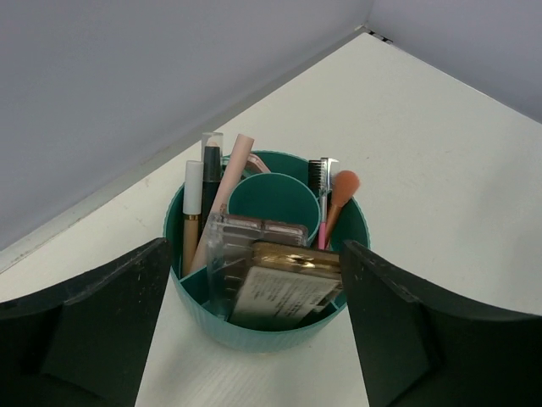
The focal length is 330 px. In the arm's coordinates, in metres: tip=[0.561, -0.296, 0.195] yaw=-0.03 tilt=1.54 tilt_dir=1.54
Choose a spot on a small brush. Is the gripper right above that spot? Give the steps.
Small brush: at (340, 188)
Going straight down, the gripper lands at: (255, 246)
Offset right in the picture ≈ 0.068 m
Offset up in the picture ≈ 0.090 m
Picture right, in the arm's axes = (cos(yaw), sin(yaw)) = (cos(-0.03), sin(-0.03)) = (1.000, -0.030)
Picture up, in the arm's axes = (-sin(yaw), cos(yaw)) = (0.030, 1.000)
Move = offset right × picture right + offset up × picture up = 0.068 × (1.000, -0.030) + 0.090 × (0.030, 1.000) = (0.071, 0.088) m
Target = tip + move = (0.561, -0.296) + (0.071, 0.088) = (0.632, -0.208) m
Distance to move = √(0.071² + 0.088²) = 0.113 m
Lined up (within 0.02 m)? 0.113 ≥ 0.02, so no
